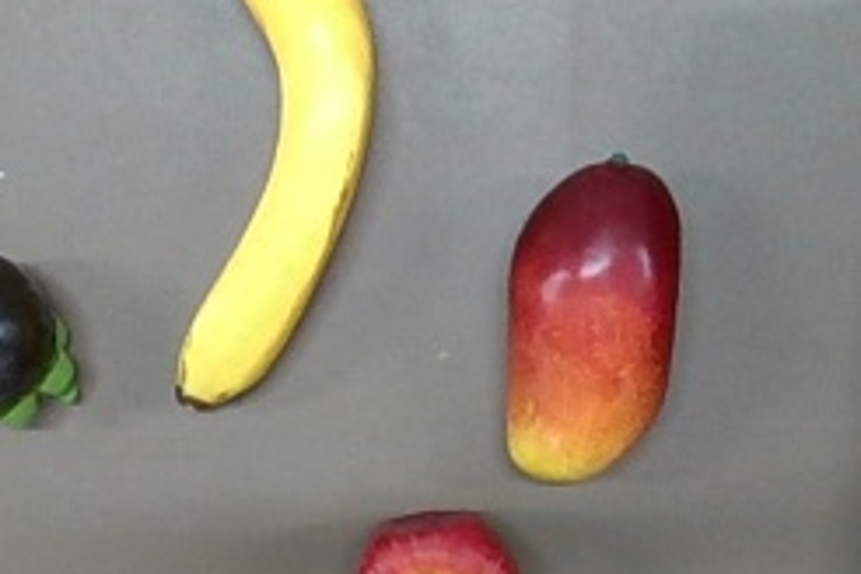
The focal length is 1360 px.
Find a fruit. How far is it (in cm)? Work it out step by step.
Location: (603, 243)
Endpoints: (583, 476), (600, 165)
Apparent size = √((600 - 583)² + (476 - 165)²) = 311 px
Real size ≈ 11.6 cm
Distance from the camera = focal length × real size / apparent size = 1360 × 11.6 / 311 = 50.7 cm
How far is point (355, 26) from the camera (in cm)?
49.9
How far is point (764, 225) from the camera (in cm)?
53.3
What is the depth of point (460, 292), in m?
0.545
